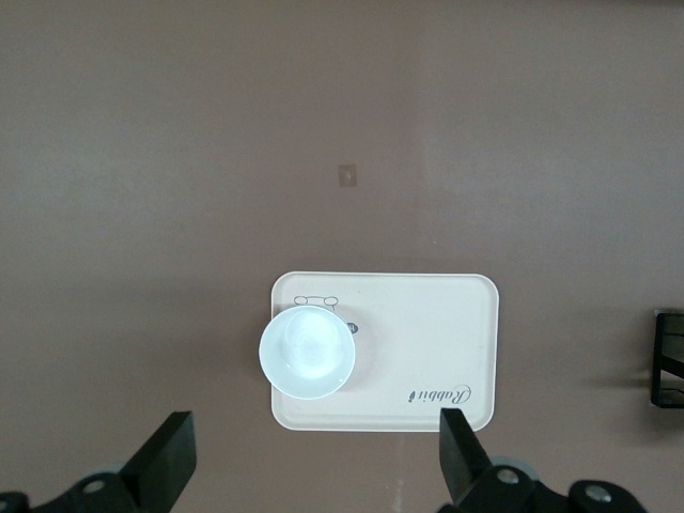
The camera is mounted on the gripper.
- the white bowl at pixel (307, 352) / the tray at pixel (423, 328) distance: 0.16 metres
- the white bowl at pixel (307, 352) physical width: 0.12 metres
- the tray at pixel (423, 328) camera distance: 0.57 metres
